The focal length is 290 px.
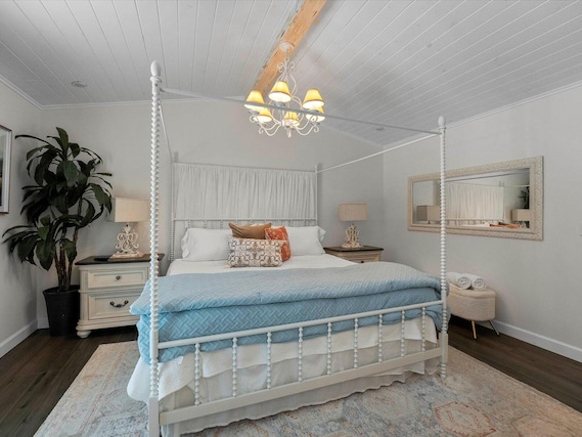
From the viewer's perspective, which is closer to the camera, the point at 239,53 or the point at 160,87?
the point at 160,87

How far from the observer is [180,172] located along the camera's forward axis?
3507 mm

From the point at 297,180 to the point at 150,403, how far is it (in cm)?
308

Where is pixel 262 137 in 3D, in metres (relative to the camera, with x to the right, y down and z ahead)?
(-0.39, -1.10, 3.92)

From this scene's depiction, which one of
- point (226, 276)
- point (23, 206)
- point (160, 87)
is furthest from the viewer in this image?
point (23, 206)

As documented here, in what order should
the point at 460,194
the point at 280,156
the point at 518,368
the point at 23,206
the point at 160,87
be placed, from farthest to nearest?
1. the point at 280,156
2. the point at 460,194
3. the point at 23,206
4. the point at 518,368
5. the point at 160,87

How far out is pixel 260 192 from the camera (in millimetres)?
3828

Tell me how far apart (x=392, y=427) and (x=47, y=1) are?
10.6 feet

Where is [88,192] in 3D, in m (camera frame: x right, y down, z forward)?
(-2.25, -0.28, 3.17)

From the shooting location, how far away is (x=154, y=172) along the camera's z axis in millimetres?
1416

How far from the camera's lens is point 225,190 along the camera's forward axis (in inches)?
145

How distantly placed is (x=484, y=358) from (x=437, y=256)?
4.76 feet

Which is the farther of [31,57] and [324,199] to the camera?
[324,199]

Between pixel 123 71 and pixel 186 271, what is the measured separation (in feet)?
6.38

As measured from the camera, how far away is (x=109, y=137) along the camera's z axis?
329cm

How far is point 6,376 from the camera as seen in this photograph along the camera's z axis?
210 cm

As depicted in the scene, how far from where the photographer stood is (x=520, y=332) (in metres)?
2.83

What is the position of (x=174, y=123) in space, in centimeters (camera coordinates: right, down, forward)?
(-145, -118, 357)

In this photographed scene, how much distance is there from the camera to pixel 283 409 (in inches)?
69.4

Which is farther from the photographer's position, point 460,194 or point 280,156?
point 280,156

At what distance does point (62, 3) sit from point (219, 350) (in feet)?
7.50

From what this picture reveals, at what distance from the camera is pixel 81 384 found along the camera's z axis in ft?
6.66

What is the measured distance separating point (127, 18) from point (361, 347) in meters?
2.74
